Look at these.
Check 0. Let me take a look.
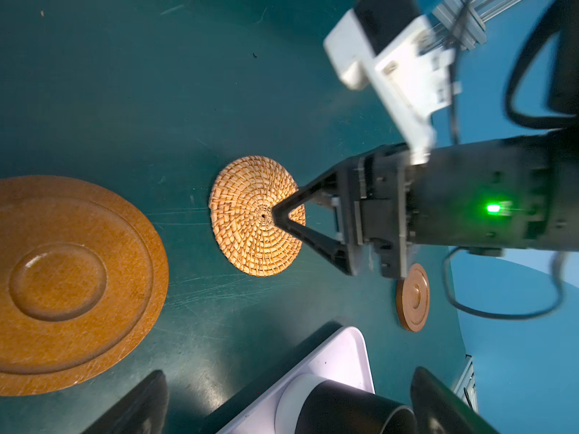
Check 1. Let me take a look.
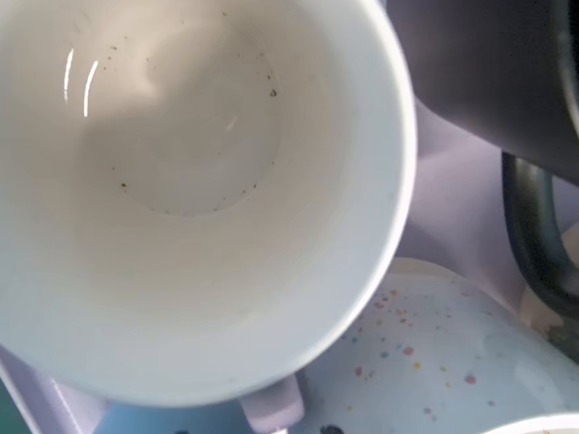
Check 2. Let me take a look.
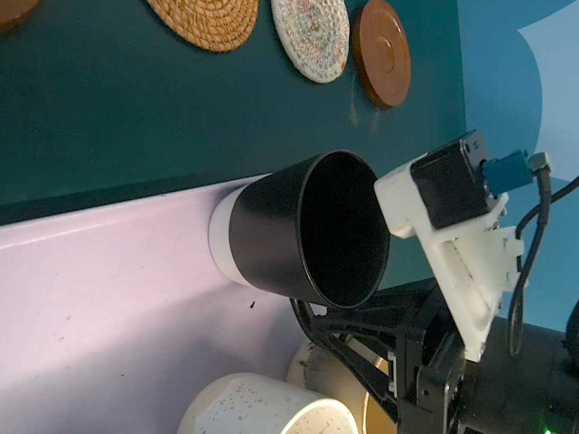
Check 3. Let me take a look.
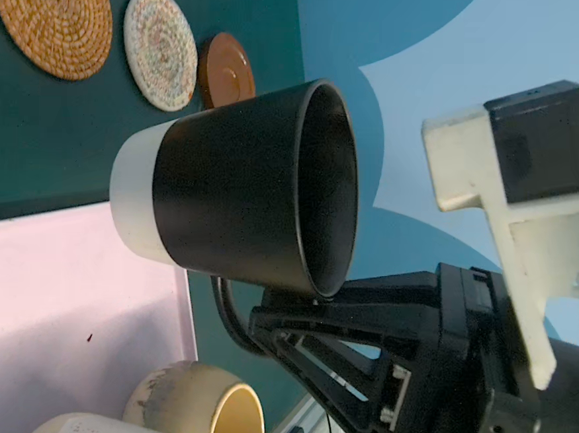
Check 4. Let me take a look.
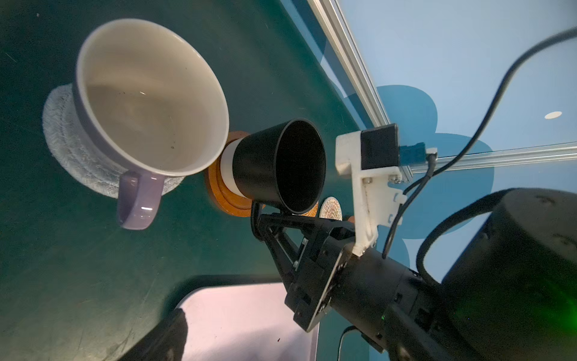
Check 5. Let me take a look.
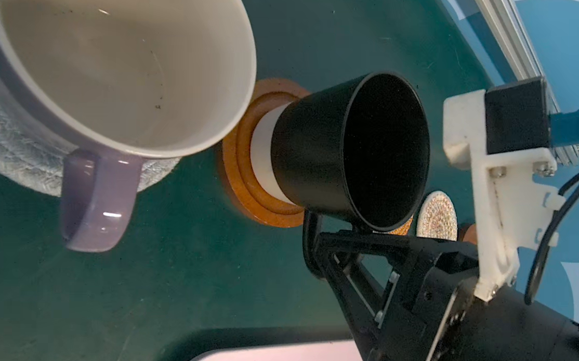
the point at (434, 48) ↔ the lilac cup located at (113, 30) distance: 37.6 centimeters
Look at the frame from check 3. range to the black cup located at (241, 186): 17.8 centimeters
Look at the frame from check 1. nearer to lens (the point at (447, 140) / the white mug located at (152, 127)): the white mug located at (152, 127)
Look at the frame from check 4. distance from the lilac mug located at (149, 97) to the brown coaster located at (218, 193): 11.0 centimeters
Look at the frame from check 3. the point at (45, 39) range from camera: 26.9 centimeters
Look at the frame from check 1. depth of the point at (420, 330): 13.2 centimeters
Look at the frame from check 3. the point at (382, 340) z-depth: 19.1 centimeters
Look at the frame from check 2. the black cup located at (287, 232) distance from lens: 20.6 centimeters
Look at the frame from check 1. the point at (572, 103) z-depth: 6.3 centimeters
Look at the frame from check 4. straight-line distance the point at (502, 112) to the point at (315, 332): 65.2 centimeters
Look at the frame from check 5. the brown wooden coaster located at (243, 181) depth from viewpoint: 25.4 centimeters
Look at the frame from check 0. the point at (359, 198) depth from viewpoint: 13.6 centimeters
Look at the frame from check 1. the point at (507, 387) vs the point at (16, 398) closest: the point at (507, 387)
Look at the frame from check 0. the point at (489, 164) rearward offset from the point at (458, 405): 5.4 centimeters
